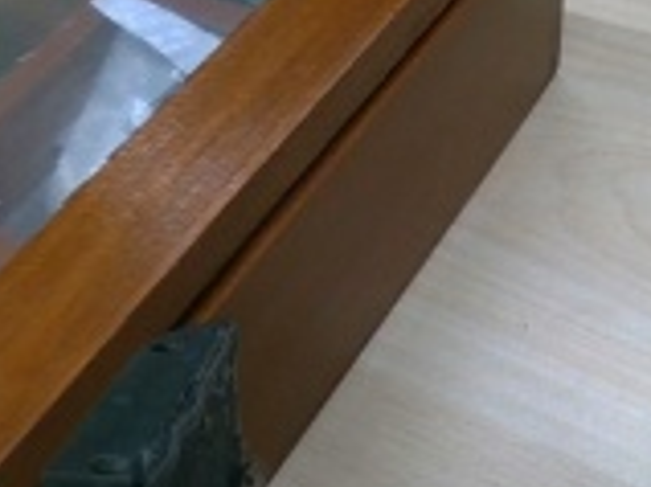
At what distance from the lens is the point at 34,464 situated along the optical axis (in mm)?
112

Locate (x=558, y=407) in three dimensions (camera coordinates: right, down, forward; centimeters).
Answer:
(4.5, 3.2, 16.8)

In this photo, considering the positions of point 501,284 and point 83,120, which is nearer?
point 83,120

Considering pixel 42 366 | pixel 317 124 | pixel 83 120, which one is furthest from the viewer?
pixel 83 120

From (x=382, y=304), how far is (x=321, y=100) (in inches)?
2.28

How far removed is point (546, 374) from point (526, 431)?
0.045 feet

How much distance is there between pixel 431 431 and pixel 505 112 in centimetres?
7.7

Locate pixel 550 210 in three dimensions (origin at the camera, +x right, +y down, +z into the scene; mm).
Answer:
(51, -7, 199)

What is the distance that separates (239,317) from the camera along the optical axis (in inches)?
5.46

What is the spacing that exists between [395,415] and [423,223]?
4.1 centimetres

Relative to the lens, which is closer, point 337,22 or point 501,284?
point 337,22

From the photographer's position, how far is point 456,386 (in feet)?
0.575

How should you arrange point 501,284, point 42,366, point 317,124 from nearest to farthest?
point 42,366 → point 317,124 → point 501,284

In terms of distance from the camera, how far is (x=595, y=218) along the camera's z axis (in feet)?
0.642

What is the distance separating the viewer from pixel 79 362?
11.6 cm

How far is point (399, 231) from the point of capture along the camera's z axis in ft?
0.583

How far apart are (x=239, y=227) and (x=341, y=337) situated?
48 millimetres

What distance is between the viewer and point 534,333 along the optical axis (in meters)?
0.180

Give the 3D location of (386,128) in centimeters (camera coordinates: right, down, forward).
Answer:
(1.1, -2.0, 15.8)

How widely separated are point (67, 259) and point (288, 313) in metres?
0.040

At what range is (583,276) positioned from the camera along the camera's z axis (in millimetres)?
186

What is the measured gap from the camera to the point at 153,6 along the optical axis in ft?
0.587

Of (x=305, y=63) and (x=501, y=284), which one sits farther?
(x=501, y=284)
